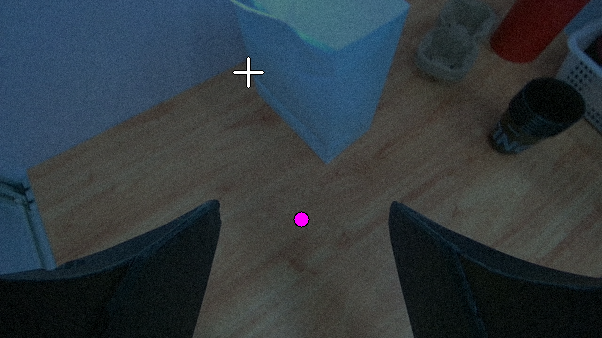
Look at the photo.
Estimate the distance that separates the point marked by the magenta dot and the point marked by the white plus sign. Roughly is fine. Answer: 339 mm
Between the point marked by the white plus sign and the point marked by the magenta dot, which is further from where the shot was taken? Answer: the point marked by the white plus sign
